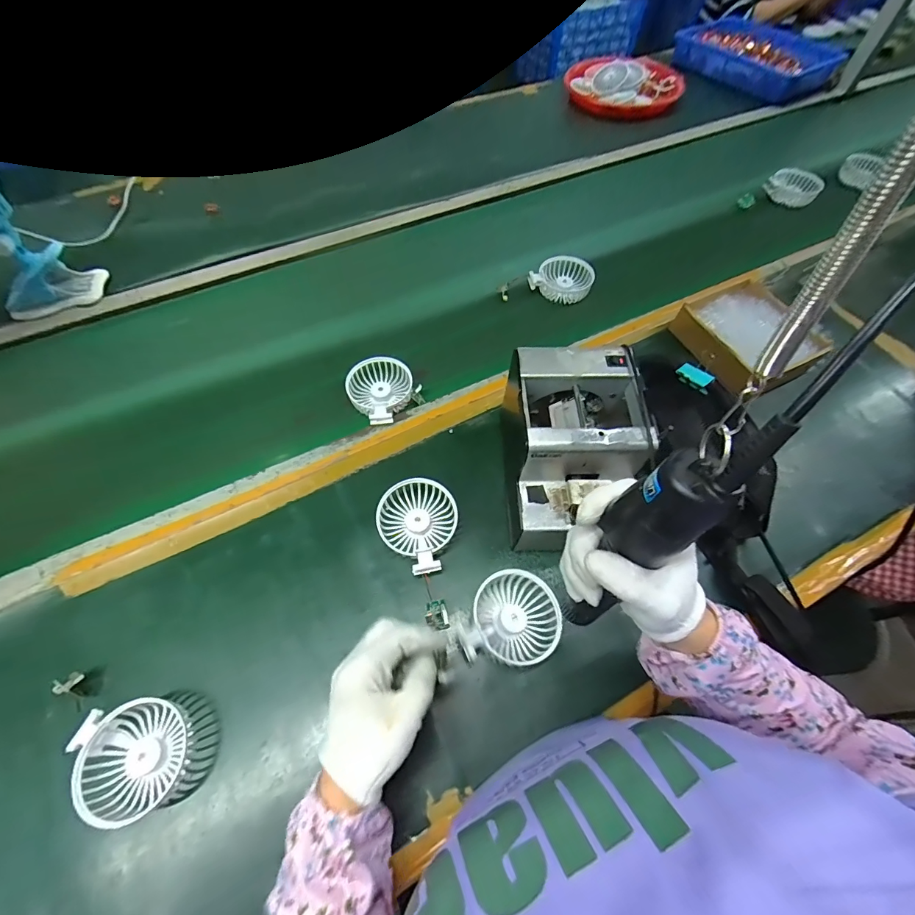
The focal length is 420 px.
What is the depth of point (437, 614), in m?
0.43
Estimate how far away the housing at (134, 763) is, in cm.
37.4
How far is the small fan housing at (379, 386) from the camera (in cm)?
57.5
